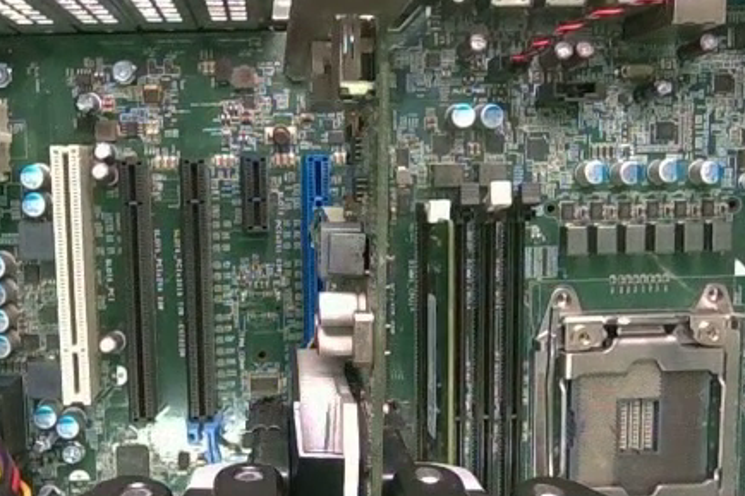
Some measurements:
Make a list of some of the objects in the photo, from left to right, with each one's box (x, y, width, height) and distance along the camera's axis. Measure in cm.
- white PCI slot: [50, 146, 50, 259]; 21.7 cm
- black PCIe slot: [118, 160, 42, 262]; 22.9 cm
- black PCIe slot: [180, 160, 38, 260]; 22.5 cm
- black PCIe slot: [240, 153, 30, 80]; 22.4 cm
- blue PCIe slot: [302, 153, 29, 194]; 22.7 cm

